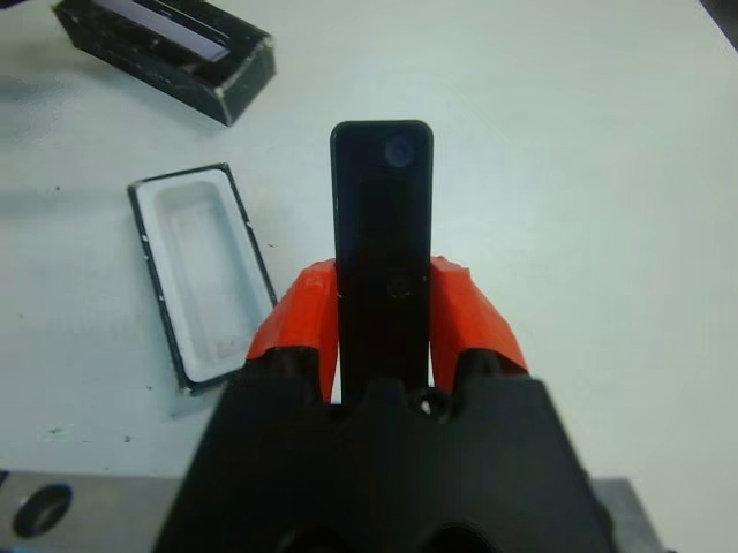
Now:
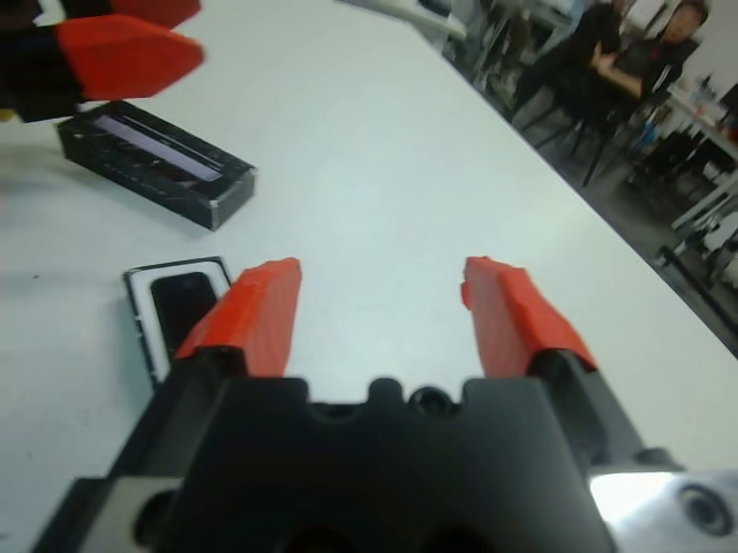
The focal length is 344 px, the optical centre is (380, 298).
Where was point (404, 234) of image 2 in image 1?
[463, 118]
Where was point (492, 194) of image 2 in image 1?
[604, 49]
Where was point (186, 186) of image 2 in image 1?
[189, 70]
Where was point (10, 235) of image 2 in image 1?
[32, 144]
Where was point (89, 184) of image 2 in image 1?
[100, 77]
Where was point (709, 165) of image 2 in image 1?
out of view
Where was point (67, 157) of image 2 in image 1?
[75, 45]
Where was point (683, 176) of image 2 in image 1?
out of view
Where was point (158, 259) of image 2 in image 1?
[172, 164]
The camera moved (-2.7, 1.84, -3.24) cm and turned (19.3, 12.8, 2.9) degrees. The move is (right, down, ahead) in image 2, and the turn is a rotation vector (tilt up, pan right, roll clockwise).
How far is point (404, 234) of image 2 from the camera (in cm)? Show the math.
Match in image 1: (463, 118)
Lens distortion: small
Corrected for the turn = (463, 118) rotated by (-19.3, -12.8, -2.9) degrees = (374, 249)
Parallax in x = 374 - 404 = -30 px
Pixels from centre = 374 - 380 = -6 px
Depth = (focal length * move right - pixels from centre * move ahead) / parallax = (344 * (-2.7) - (-6) * (-3.24)) / (-30) = (-928.8 - 19.44) / (-30) = -948.24 / (-30) = 31.6 cm
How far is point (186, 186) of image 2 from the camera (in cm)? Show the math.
Match in image 1: (189, 70)
Lens distortion: small
Corrected for the turn = (189, 70) rotated by (-19.3, -12.8, -2.9) degrees = (104, 201)
Parallax in x = 104 - 186 = -82 px
Pixels from centre = 104 - 380 = -276 px
Depth = (focal length * move right - pixels from centre * move ahead) / parallax = (344 * (-2.7) - (-276) * (-3.24)) / (-82) = (-928.8 - 894.24) / (-82) = -1823.04 / (-82) = 22.2 cm
